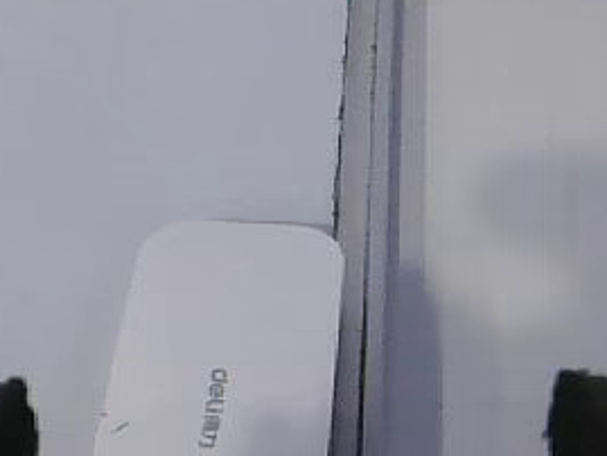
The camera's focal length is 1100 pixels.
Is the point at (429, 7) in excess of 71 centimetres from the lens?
No.
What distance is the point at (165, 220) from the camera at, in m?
Approximately 0.372 metres.
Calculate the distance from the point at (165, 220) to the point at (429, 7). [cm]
Just about 14.1 centimetres.
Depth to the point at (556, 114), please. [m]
0.400 metres or so.
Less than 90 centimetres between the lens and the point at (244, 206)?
Yes.
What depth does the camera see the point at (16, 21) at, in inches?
Around 16.9 inches.
